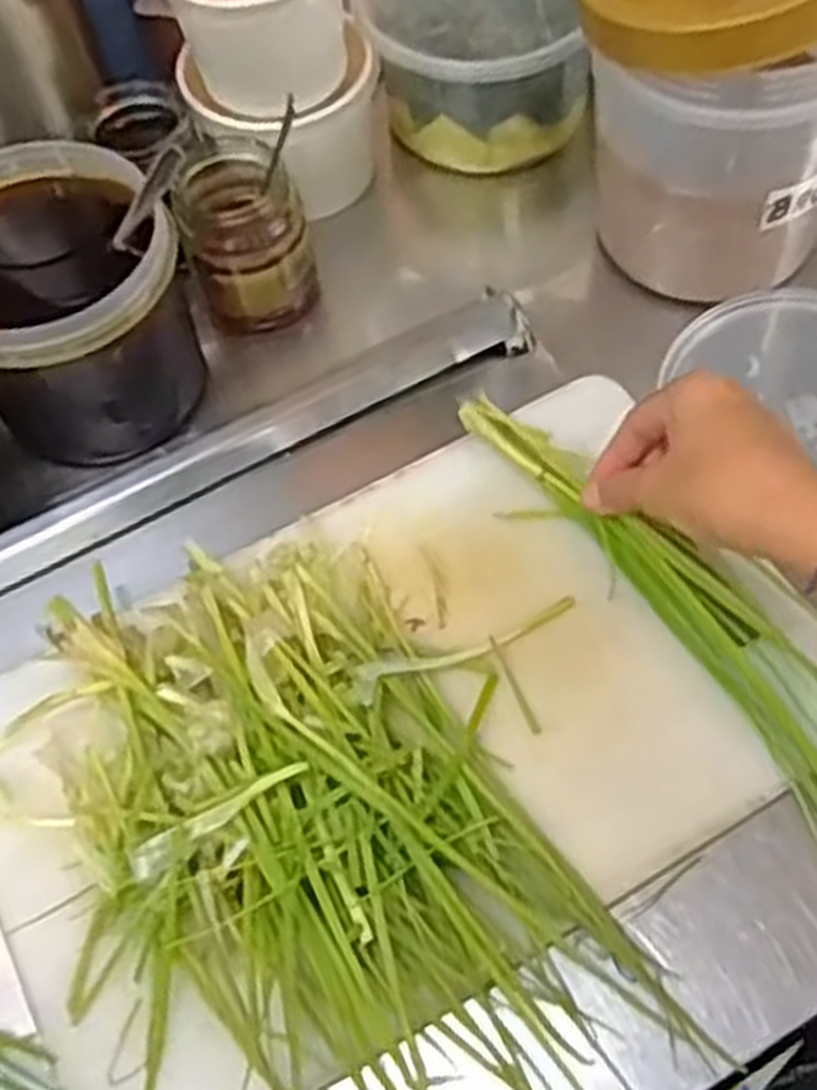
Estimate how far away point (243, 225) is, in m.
0.58
